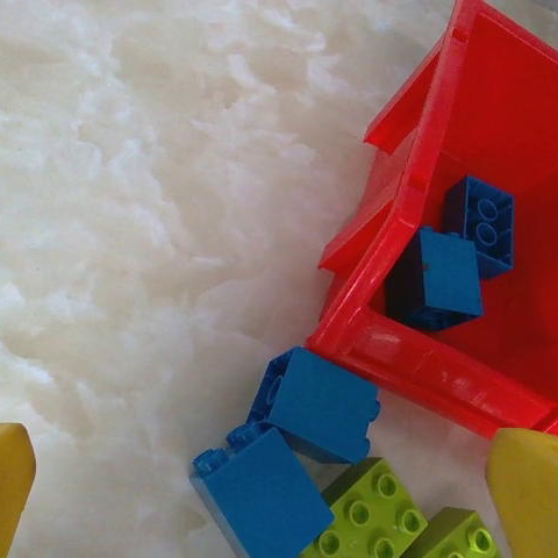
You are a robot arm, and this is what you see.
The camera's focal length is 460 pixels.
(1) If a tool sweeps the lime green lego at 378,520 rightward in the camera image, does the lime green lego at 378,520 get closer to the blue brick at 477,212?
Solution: yes
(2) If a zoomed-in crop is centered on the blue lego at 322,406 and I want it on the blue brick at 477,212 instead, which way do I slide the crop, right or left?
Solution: right
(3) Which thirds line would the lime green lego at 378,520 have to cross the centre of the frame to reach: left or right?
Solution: left
